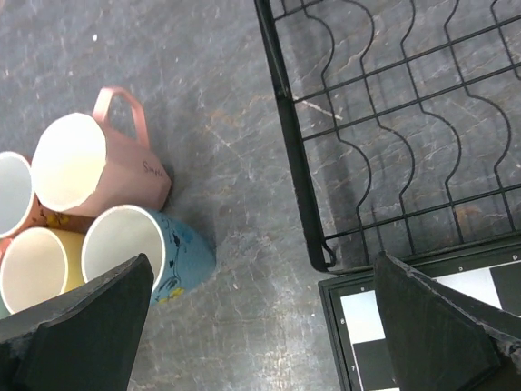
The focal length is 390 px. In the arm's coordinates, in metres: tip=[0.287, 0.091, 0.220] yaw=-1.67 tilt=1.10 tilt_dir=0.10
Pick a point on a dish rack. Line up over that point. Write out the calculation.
Dish rack: pixel (466, 106)
Where the gripper would land: (343, 277)
Gap right in the picture: about 0.099 m
Gap up in the picture: about 0.131 m
Picture right, in the arm's axes = (cos(yaw), sin(yaw)) = (cos(-1.67), sin(-1.67)) = (-0.099, -0.995)
Picture up, in the arm's axes = (-sin(yaw), cos(yaw)) = (0.995, -0.099)
Move = gap right * picture right + gap up * picture up = 0.099 * (-0.099, -0.995) + 0.131 * (0.995, -0.099) = (0.121, -0.111) m
New position = tip + move = (0.287, 0.091) + (0.121, -0.111) = (0.408, -0.020) m
Length of the move = sqrt(0.121^2 + (-0.111)^2) = 0.164 m
Lined up to begin with (within 0.02 m)? 0.164 >= 0.02, so no
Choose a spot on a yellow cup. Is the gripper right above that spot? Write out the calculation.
Yellow cup: pixel (42, 258)
Where the gripper would land: (343, 277)
Gap right in the picture: about -0.257 m
Gap up in the picture: about 0.019 m
Picture right, in the arm's axes = (cos(yaw), sin(yaw)) = (cos(-1.67), sin(-1.67)) = (-0.099, -0.995)
Picture up, in the arm's axes = (-sin(yaw), cos(yaw)) = (0.995, -0.099)
Move = gap right * picture right + gap up * picture up = -0.257 * (-0.099, -0.995) + 0.019 * (0.995, -0.099) = (0.044, 0.254) m
New position = tip + move = (0.287, 0.091) + (0.044, 0.254) = (0.331, 0.345) m
Length of the move = sqrt(0.044^2 + 0.254^2) = 0.258 m
Lined up (within 0.02 m)? 0.258 >= 0.02, so no
